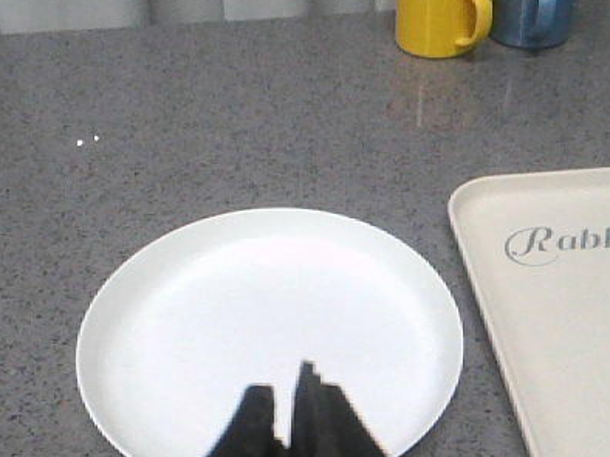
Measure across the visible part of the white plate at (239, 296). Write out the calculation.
Physical span ≈ 18.4 cm
Edges: (77, 363), (458, 316)
Span in pixels = √((458 - 77)² + (363 - 316)²) = 384 px
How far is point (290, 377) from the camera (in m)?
0.37
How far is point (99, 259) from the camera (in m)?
0.44
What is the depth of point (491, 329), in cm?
37.2
